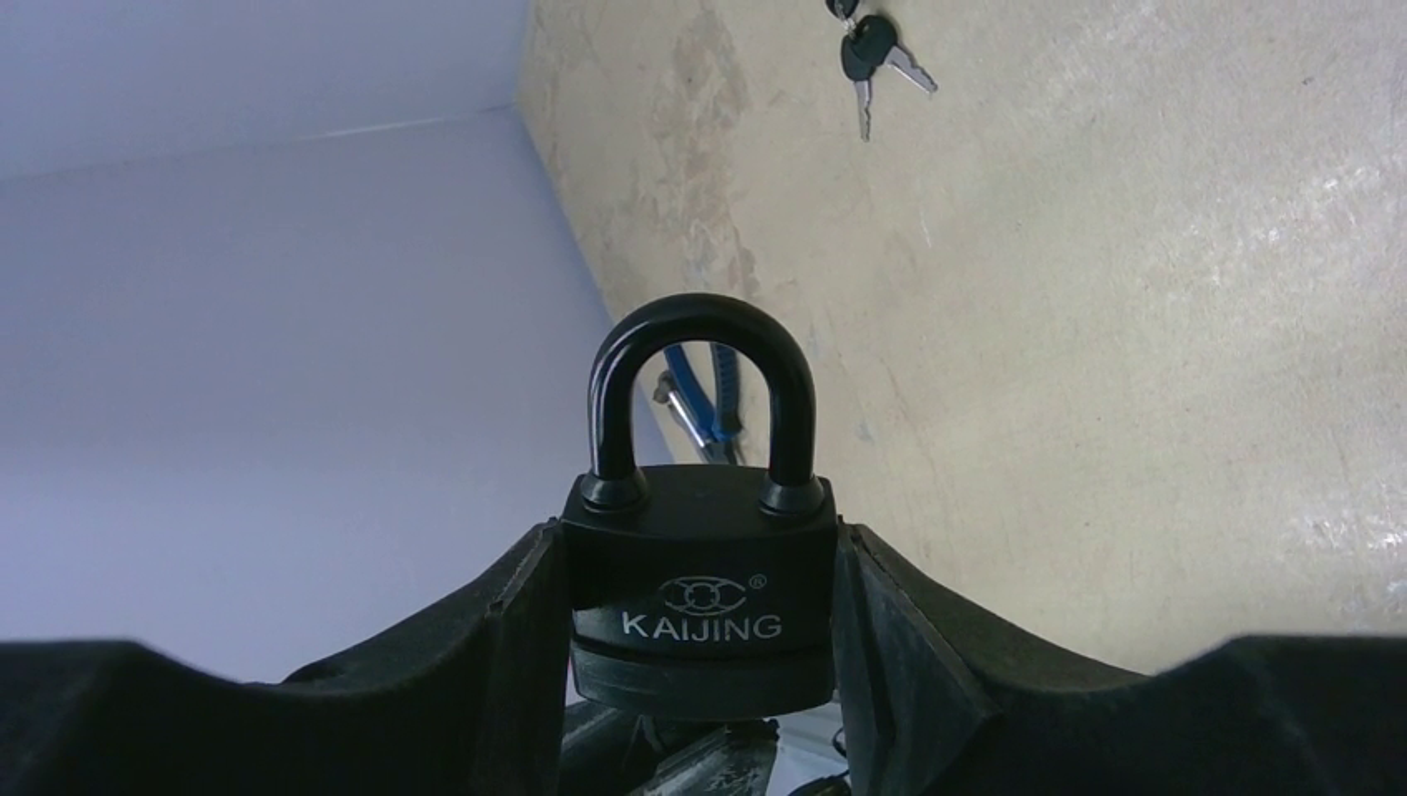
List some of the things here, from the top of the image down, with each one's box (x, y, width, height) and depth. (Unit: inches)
1. key: [850, 15, 87, 80]; 14.0 in
2. key: [841, 36, 35, 107]; 14.8 in
3. blue-handled pliers: [654, 343, 88, 121]; 24.9 in

